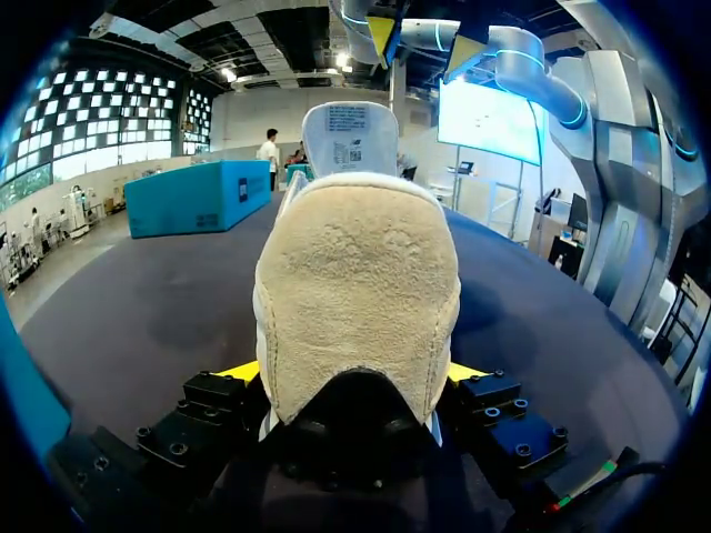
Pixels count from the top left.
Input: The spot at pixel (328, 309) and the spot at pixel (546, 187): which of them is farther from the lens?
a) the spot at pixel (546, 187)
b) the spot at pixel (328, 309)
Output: a
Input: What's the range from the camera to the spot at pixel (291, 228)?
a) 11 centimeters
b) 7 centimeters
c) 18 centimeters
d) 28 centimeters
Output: b
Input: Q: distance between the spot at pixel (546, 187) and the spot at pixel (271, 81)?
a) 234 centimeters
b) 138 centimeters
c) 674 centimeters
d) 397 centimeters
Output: c
